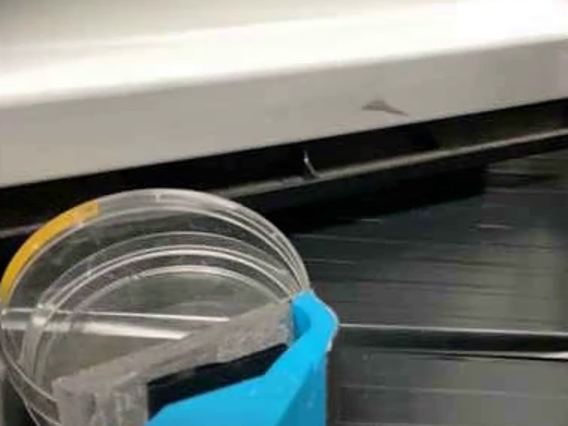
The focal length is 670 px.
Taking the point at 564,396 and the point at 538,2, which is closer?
the point at 564,396

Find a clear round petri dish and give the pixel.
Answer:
(144,288)

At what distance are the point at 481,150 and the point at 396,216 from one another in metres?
0.050

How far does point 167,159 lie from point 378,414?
5.05 inches

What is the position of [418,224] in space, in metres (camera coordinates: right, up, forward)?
(0.062, -0.005, 0.306)

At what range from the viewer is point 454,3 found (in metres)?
0.329

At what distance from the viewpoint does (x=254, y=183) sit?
284mm

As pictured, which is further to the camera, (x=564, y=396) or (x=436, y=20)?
(x=436, y=20)

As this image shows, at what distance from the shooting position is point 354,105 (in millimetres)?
284

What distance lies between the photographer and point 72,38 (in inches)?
11.02

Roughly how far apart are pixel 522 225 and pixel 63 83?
0.664ft

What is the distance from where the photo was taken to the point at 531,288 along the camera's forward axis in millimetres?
270

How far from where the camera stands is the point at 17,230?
25.9cm

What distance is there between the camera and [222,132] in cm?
27.2

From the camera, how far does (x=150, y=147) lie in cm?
26.6

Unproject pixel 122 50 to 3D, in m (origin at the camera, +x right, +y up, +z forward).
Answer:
(-0.063, 0.063, 0.273)

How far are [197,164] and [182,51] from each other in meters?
0.044
